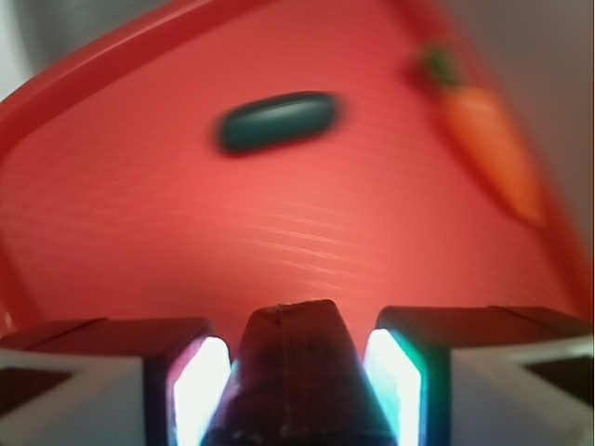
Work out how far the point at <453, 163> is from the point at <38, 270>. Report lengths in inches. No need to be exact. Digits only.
10
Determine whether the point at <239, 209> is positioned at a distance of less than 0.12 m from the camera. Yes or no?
no
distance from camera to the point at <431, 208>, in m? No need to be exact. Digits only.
0.18
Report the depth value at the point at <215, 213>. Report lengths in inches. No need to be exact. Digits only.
7
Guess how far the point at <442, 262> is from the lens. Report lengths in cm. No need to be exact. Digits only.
18
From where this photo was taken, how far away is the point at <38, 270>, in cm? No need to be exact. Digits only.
16
